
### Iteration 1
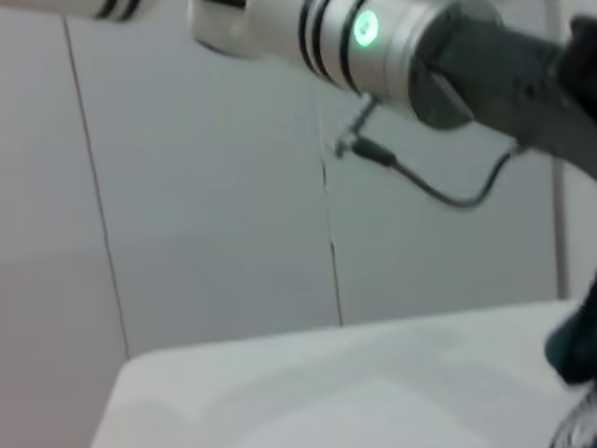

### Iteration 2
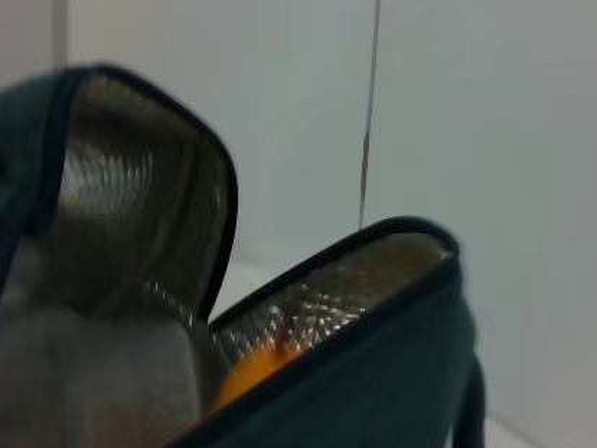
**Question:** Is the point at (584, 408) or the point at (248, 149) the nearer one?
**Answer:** Closer: the point at (584, 408)

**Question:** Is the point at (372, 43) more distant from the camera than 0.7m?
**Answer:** No

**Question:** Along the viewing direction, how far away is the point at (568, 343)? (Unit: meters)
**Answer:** Looks like 0.45m.

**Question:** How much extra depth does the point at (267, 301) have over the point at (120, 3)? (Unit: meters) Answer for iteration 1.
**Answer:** By about 1.04m.

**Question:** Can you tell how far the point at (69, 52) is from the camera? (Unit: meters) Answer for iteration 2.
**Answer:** That's 1.17m.

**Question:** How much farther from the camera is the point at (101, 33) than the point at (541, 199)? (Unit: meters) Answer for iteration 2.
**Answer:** The gap is 0.58m.

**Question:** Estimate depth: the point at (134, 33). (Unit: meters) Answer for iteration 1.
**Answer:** Around 1.38m.

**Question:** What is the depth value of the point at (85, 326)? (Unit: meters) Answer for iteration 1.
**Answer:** It's about 1.52m away.

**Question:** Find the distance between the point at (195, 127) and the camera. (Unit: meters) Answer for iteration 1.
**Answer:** I'd say 1.41m.

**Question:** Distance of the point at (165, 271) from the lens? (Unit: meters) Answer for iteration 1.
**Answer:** It's 1.49m away.

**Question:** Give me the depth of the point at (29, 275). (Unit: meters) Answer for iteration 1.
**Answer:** The camera is 1.50m from the point at (29, 275).

